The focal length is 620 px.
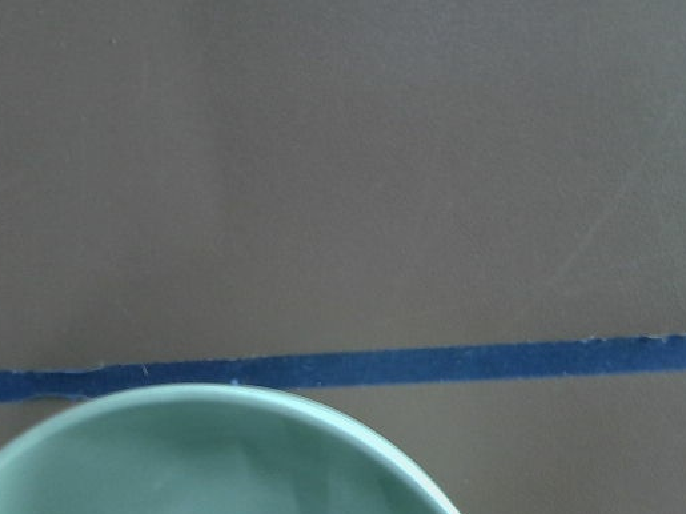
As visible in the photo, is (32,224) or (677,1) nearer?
(677,1)

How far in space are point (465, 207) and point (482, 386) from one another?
0.166ft

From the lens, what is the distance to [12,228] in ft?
0.620

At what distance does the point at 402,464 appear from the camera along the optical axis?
6.82 inches

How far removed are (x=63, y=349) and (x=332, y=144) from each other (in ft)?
0.329

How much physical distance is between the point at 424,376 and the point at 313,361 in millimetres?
32

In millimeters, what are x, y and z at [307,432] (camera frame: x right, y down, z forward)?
(-10, 48, 171)

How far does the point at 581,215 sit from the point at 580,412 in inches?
2.14

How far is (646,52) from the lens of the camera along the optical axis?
6.53 inches

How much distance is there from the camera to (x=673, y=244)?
0.165 meters

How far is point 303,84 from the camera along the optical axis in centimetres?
17.8

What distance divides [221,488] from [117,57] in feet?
0.423

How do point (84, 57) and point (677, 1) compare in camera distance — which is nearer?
point (677, 1)

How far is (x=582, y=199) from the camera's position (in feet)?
0.552

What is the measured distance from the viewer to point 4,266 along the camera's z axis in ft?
0.621

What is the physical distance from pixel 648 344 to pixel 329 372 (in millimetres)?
88

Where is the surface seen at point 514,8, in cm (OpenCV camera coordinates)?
(4.9, -7.0, 17.0)

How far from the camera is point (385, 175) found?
17.5cm

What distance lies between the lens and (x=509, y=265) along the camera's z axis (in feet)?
0.560

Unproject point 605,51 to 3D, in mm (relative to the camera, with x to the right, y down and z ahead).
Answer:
(73, -57, 167)
